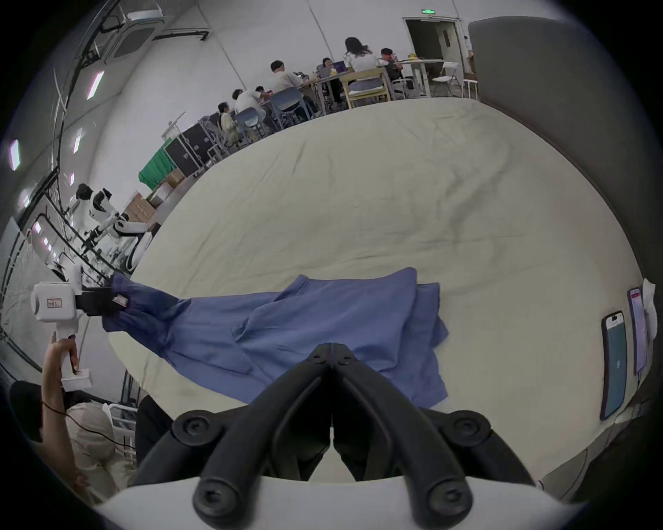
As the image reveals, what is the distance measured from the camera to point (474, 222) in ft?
0.838

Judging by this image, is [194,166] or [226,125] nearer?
[226,125]

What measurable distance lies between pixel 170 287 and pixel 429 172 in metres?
0.752

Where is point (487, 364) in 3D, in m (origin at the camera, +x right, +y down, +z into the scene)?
(0.170, 0.109, 0.152)

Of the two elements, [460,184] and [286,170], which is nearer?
[460,184]

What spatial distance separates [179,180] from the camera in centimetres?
549.9

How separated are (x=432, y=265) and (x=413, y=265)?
0.087 ft

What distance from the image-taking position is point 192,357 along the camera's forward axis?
0.901ft

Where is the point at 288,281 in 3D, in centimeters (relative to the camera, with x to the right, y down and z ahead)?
(-6.9, 2.7, 31.3)

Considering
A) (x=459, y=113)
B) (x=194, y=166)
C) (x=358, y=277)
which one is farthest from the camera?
(x=194, y=166)

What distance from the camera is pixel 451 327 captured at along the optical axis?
0.192 m

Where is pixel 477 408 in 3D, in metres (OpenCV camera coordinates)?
(0.152, 0.149, 0.131)

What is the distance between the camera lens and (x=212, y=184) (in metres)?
0.912

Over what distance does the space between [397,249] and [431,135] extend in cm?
45.5

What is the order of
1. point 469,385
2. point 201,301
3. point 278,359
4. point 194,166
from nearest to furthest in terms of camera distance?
point 469,385, point 278,359, point 201,301, point 194,166

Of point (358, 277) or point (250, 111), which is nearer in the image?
point (358, 277)

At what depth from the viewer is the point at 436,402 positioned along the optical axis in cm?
15.1

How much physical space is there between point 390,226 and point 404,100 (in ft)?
3.533

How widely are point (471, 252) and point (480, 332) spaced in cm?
11.4

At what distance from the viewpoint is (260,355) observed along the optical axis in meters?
0.240

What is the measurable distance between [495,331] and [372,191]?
1.074ft

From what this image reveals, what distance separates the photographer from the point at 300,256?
13.26 inches

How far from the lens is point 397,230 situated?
11.76 inches
